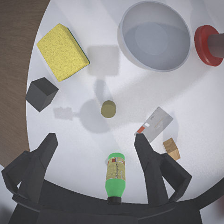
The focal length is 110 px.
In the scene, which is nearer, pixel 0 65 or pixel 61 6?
pixel 61 6

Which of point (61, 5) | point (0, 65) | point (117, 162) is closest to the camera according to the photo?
point (61, 5)

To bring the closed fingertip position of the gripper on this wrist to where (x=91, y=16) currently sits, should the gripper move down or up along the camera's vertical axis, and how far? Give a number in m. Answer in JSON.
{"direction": "up", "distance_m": 0.203}

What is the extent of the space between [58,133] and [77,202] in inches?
17.30

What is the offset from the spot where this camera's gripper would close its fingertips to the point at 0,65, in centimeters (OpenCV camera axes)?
(-138.4, -64.0, 61.2)

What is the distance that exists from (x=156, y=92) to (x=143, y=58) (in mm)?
71

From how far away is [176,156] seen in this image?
22.2 centimetres

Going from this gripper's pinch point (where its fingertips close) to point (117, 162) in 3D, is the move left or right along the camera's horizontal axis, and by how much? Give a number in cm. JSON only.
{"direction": "right", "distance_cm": 3.4}

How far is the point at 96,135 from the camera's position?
24.8 centimetres

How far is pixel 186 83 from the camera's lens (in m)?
0.182

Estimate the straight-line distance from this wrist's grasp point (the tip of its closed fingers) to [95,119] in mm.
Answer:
100

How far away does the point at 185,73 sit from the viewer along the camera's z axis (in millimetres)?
174

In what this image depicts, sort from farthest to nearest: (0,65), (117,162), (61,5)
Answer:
(0,65)
(117,162)
(61,5)

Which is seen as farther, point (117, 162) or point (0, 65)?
point (0, 65)

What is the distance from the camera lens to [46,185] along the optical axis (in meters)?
0.397

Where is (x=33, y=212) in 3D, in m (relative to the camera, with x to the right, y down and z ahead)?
(-0.341, 0.465, 0.240)

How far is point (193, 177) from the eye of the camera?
36.3 centimetres

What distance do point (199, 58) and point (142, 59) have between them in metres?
0.139

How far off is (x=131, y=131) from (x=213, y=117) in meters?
0.251

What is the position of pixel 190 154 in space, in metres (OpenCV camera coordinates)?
(0.269, 0.140, 0.278)

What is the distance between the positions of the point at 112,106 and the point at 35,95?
0.144m

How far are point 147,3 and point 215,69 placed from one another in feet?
0.686

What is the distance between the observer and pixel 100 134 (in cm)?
24.6

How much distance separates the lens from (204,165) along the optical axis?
1.056 ft

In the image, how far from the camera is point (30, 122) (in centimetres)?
24.3

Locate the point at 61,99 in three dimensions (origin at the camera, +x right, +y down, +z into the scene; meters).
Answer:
(-0.105, -0.026, 0.210)
